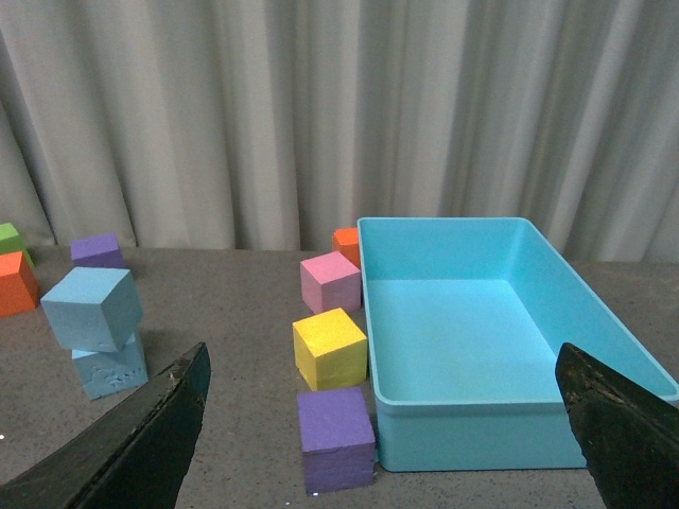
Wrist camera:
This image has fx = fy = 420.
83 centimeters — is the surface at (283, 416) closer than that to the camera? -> Yes.
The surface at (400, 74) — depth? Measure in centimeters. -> Approximately 63.1 centimeters.
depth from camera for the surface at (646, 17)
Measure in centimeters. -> Approximately 56.7 centimeters.
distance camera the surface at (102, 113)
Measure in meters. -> Approximately 0.632 meters.
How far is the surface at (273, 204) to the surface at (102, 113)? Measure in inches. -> Approximately 11.3 inches.
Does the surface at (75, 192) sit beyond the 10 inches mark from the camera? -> Yes.
